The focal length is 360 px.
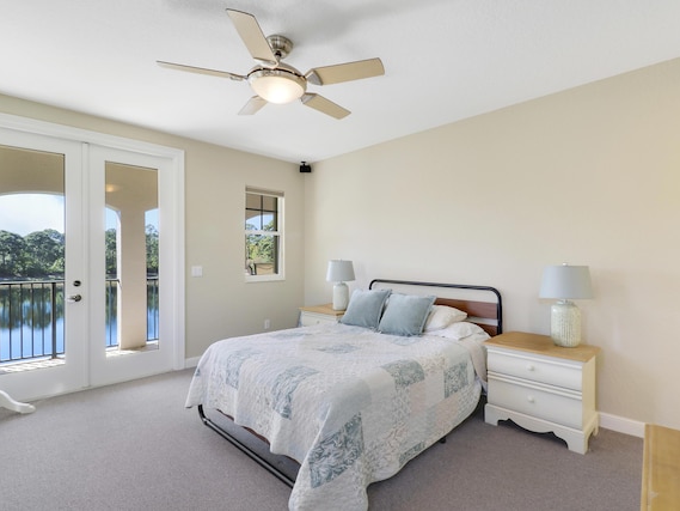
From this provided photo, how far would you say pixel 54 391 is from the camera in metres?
3.41

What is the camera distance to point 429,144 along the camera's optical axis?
3.89 meters

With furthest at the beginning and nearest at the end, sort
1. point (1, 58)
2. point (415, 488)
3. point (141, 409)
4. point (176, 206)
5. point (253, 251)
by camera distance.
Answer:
1. point (253, 251)
2. point (176, 206)
3. point (141, 409)
4. point (1, 58)
5. point (415, 488)

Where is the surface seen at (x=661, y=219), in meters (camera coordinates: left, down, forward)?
(-2.31, -0.26, 2.57)

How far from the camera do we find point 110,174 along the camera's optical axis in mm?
3731

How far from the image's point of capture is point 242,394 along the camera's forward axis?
92.4 inches

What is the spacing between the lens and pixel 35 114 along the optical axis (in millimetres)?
3261

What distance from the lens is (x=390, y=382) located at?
2162 mm

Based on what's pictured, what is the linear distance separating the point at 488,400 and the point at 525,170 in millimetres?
2001

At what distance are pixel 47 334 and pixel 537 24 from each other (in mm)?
4623

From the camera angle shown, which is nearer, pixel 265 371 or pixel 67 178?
pixel 265 371

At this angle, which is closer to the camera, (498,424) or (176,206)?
(498,424)

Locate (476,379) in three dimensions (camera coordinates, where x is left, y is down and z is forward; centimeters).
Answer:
(-111, 101, 292)

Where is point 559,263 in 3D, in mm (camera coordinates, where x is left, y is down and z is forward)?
(-1836, 70, 2998)

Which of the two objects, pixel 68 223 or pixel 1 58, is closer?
pixel 1 58

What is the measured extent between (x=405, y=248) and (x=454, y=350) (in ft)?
5.11

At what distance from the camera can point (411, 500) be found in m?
1.97

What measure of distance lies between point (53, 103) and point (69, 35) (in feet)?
4.56

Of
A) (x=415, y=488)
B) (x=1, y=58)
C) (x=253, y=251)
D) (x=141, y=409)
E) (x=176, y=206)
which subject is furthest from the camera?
(x=253, y=251)

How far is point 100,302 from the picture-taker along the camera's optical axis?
12.0ft

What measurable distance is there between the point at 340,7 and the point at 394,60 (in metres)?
0.64

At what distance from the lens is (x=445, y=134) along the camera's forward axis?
12.3 ft

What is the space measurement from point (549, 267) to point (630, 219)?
698 millimetres
